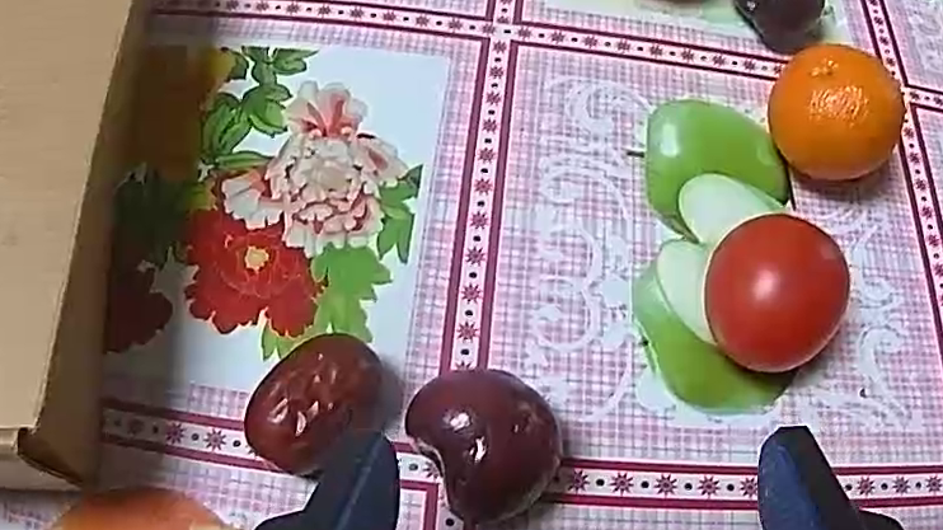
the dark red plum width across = 24 mm
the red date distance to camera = 141 mm
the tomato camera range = 158 mm
